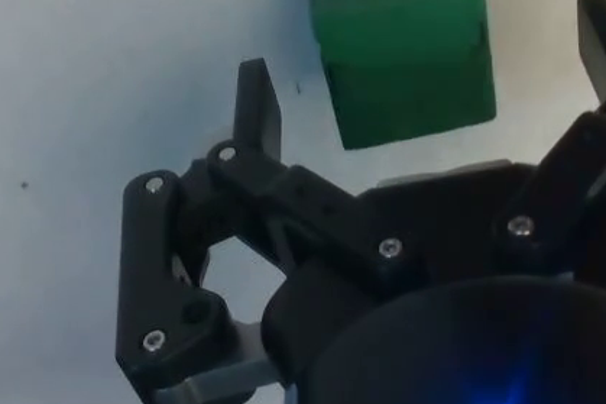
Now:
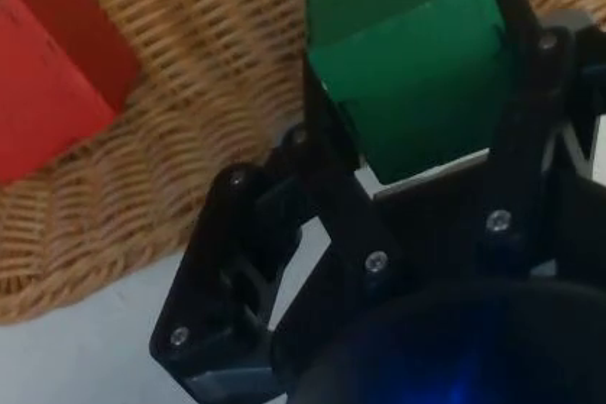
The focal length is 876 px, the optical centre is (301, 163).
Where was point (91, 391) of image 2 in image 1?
[268, 50]
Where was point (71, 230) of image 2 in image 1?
out of view
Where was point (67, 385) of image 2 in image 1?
[240, 31]
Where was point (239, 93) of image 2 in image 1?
out of view
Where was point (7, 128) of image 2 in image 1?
out of view
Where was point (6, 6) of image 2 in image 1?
out of view
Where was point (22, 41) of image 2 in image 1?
out of view
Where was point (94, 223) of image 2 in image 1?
out of view
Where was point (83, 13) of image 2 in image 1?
out of view
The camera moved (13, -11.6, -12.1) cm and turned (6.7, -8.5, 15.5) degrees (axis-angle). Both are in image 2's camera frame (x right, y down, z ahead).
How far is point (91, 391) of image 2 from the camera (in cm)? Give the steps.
Same point in image 1: (268, 50)
Lens distortion: small
Without the rotation = (268, 50) rotated by (-6.7, 8.5, -15.5) degrees = (381, 147)
Disparity in x = 381 - 91 = 290 px
Pixels from centre = 381 - 301 = 80 px
Depth = (focal length * move right - pixels from centre * move ahead) / disparity = (876 * 13 - 80 * (-12.1)) / 290 = (11388 - (-968)) / 290 = 12356 / 290 = 42.6 cm
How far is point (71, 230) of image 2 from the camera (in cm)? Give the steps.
Same point in image 1: out of view, so can't triangulate
Depth by eye ≈ 32.9 cm
